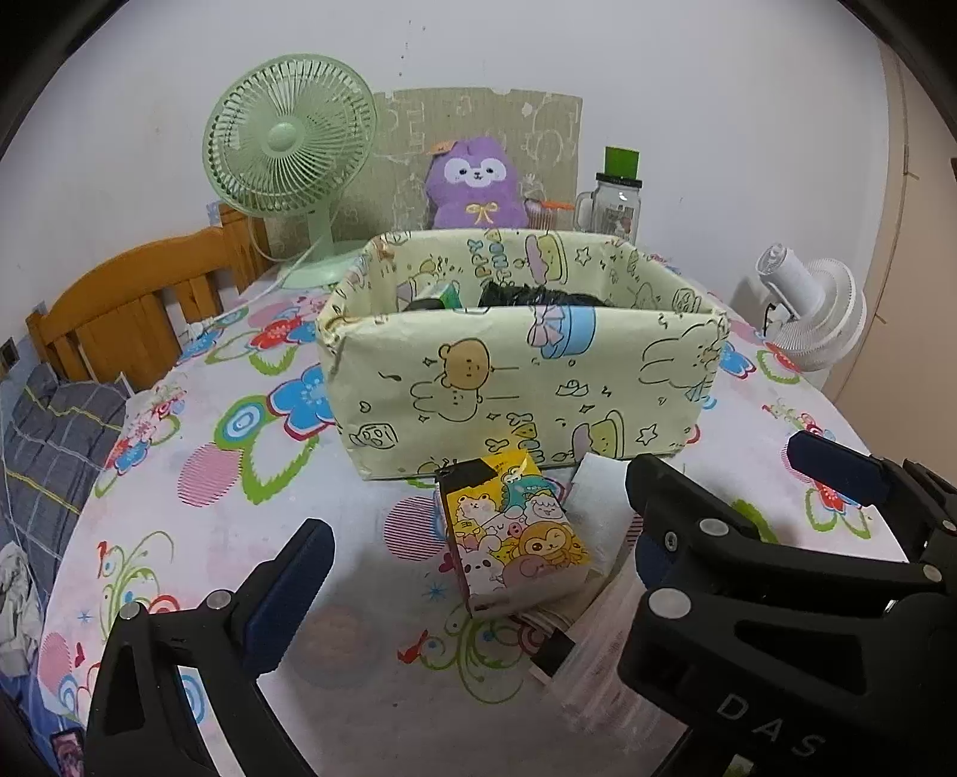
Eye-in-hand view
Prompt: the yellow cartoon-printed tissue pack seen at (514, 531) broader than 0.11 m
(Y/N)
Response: N

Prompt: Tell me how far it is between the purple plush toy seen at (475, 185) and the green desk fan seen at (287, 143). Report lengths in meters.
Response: around 0.263 m

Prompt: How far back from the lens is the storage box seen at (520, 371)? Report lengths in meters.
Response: around 0.147 m

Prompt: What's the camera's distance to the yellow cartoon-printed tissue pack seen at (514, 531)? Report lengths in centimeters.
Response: around 14.2 cm

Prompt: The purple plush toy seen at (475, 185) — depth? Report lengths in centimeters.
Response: around 44.1 cm

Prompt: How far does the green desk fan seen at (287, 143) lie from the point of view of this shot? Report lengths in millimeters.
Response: around 272 mm

